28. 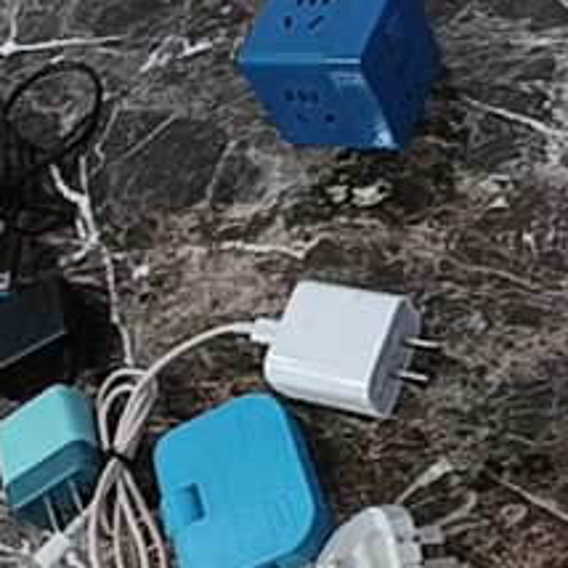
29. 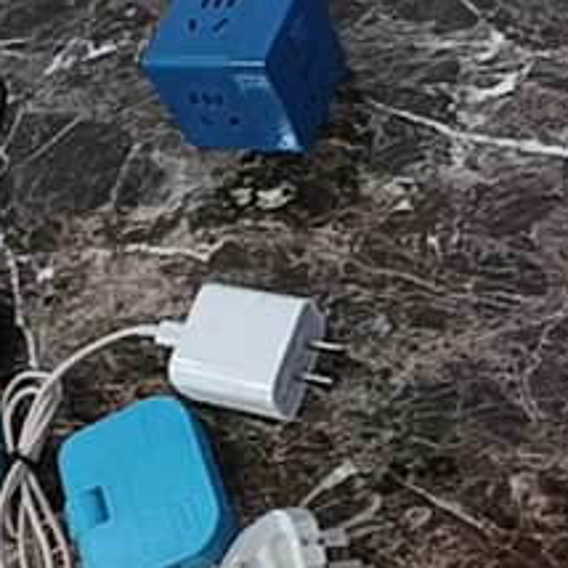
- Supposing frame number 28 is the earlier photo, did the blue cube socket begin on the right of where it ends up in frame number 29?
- Yes
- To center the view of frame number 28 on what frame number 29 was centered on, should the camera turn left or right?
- Right
